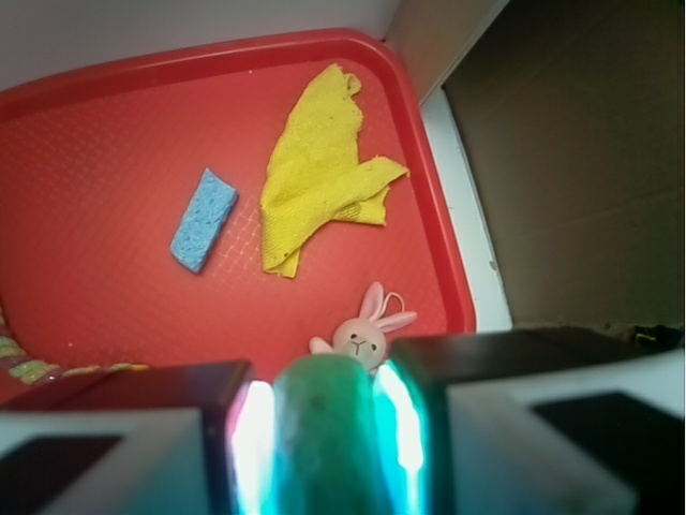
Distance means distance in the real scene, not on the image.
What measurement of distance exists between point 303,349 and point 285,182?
122mm

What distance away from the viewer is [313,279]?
26.7 cm

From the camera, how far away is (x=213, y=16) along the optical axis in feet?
0.79

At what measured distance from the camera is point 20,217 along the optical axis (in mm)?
238

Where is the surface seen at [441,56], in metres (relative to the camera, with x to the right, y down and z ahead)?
(0.081, -0.146, 0.242)

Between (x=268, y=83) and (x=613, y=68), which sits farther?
(x=268, y=83)

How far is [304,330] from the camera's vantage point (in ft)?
0.86

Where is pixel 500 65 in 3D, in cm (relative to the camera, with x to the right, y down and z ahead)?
(12.2, -13.7, 23.7)

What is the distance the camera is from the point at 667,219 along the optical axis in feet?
0.52

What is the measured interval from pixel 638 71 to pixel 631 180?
5.5 cm

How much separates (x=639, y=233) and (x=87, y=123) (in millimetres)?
364

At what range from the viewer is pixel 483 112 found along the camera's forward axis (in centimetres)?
26.6

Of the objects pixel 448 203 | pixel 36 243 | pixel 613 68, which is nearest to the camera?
pixel 613 68

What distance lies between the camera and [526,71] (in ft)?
0.71

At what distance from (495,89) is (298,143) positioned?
0.488 ft

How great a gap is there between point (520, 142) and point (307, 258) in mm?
173

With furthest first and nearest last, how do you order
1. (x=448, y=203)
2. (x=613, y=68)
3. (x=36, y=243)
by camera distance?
(x=448, y=203)
(x=36, y=243)
(x=613, y=68)

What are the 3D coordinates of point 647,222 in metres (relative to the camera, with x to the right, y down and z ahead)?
(0.167, -0.021, 0.169)

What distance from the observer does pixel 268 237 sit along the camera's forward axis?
9.67 inches

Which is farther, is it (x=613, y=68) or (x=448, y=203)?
(x=448, y=203)

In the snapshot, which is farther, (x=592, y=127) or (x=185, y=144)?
(x=185, y=144)

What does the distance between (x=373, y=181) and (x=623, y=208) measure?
0.507ft

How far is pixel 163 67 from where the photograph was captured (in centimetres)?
25.4
